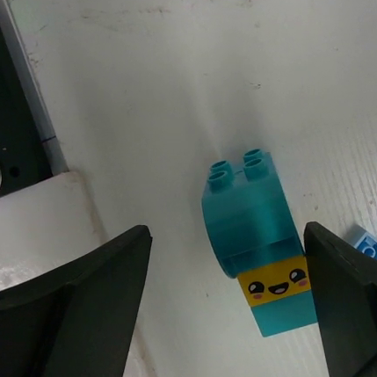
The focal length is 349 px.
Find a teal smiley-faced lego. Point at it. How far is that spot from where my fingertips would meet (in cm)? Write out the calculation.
Where the fingertips would meet: pixel (226, 231), depth ≈ 14.9 cm
Teal smiley-faced lego: pixel (251, 228), depth ≈ 12.8 cm
Forward = object depth − fingertip depth = 12.8 − 14.9 = -2.1 cm
Right of the fingertips ≈ 1.0 cm
Down from the fingertips ≈ -0.4 cm
Straight-line distance = √(forward² + right² + down²) = √((-2.1)² + 1.0² + (-0.4)²) = 2.4 cm
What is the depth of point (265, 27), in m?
0.178
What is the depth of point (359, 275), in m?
0.087
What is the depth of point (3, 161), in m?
0.190
